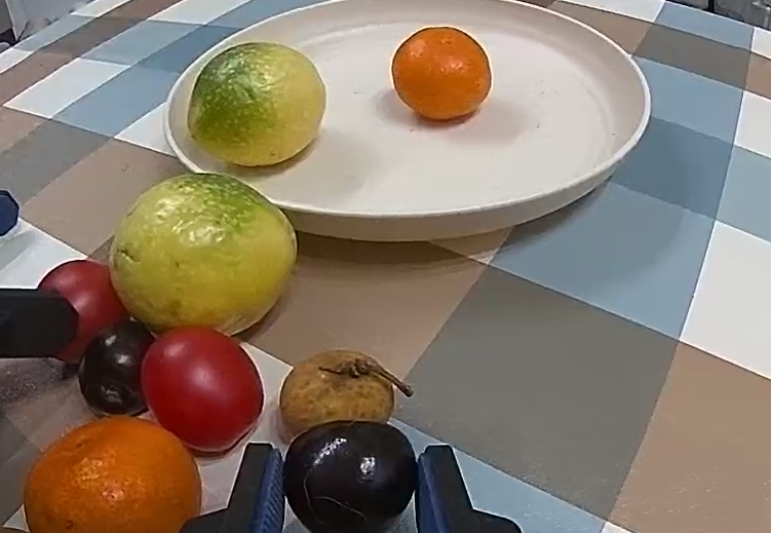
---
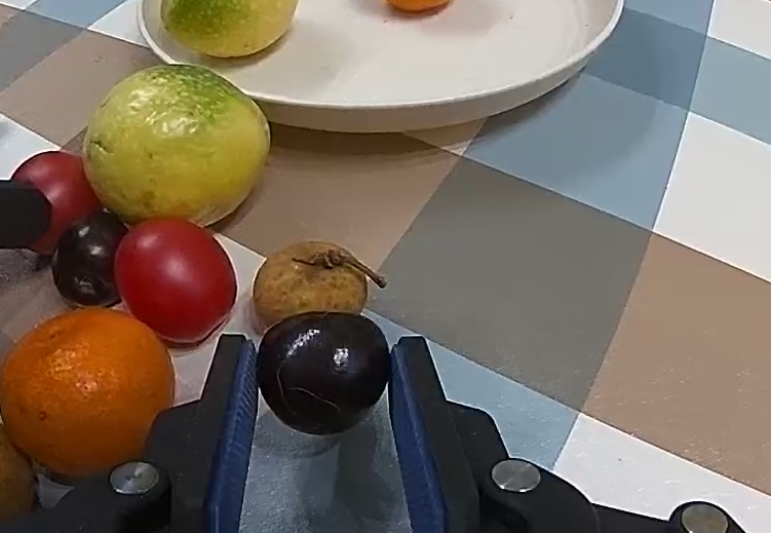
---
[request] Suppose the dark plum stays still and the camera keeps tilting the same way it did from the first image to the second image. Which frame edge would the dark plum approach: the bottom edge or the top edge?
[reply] the top edge
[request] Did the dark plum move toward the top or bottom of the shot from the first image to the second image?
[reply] top
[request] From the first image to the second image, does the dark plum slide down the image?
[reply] no
